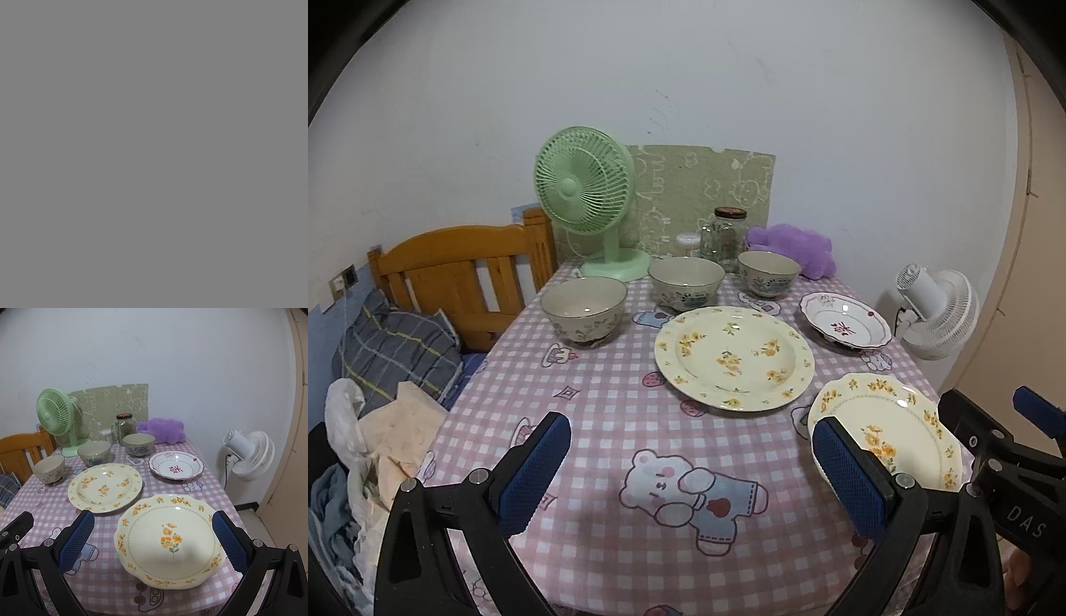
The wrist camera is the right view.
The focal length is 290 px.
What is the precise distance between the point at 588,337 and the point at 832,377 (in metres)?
0.340

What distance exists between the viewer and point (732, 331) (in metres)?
0.430

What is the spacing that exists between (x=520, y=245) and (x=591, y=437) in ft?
2.038

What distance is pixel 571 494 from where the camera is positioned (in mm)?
223

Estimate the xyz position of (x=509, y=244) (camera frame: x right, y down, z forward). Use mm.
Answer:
(-494, -237, 659)

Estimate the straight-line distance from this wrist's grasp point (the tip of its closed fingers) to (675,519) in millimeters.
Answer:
153

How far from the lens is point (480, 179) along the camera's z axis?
1.856ft

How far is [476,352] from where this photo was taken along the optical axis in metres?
0.804

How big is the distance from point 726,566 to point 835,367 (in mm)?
314

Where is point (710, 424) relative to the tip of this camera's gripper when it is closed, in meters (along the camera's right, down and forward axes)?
(0.022, 0.066, 0.175)

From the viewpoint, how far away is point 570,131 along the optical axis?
38.7 centimetres

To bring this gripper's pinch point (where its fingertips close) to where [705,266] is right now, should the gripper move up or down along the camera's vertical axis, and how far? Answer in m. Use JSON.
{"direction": "up", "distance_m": 0.151}

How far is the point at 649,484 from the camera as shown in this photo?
242 mm

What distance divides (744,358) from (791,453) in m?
0.154

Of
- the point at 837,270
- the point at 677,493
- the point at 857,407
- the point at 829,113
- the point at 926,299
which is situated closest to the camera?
the point at 677,493

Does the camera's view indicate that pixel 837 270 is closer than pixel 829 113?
No

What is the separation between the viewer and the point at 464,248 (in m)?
0.654

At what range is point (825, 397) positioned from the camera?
298mm

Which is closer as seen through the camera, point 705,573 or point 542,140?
point 705,573

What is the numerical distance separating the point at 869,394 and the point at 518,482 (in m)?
0.375

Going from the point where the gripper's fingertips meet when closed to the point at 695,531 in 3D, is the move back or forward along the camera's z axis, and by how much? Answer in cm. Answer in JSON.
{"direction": "forward", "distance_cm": 7.4}

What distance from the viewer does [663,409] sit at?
1.052 feet

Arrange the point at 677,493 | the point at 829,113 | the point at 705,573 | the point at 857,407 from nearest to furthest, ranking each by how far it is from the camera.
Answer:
the point at 705,573 < the point at 677,493 < the point at 857,407 < the point at 829,113

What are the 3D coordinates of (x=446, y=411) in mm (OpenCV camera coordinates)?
(-607, 199, 513)

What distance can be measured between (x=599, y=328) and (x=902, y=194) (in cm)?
86.0

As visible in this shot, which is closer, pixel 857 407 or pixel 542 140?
pixel 857 407

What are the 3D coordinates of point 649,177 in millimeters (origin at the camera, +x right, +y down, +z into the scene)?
(-96, -366, 619)
